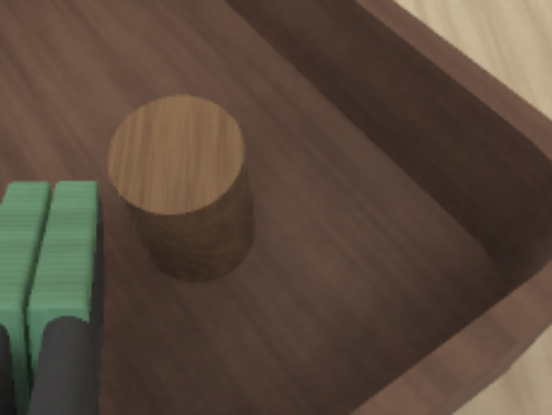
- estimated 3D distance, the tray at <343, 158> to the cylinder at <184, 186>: 0.053 metres.
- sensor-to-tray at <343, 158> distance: 0.166 metres.
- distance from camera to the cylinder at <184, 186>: 0.124 metres.
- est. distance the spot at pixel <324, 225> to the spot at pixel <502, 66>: 0.064 metres.
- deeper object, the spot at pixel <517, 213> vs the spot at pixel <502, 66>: The spot at pixel <502, 66>.
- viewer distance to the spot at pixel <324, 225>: 0.158 metres.
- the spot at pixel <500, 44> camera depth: 0.183 metres.
